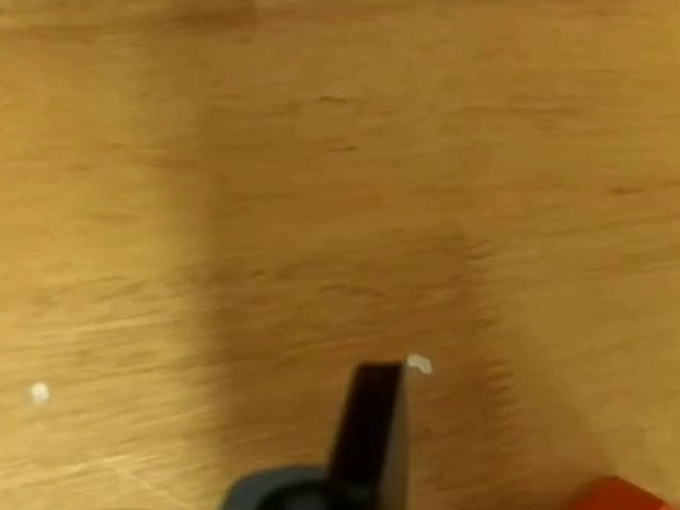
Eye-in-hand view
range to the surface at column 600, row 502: 230 millimetres
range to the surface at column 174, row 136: 242 millimetres
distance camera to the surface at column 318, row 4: 245 millimetres
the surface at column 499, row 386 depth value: 241 millimetres
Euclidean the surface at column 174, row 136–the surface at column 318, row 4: 44 millimetres
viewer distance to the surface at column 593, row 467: 241 millimetres
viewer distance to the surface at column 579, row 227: 244 millimetres
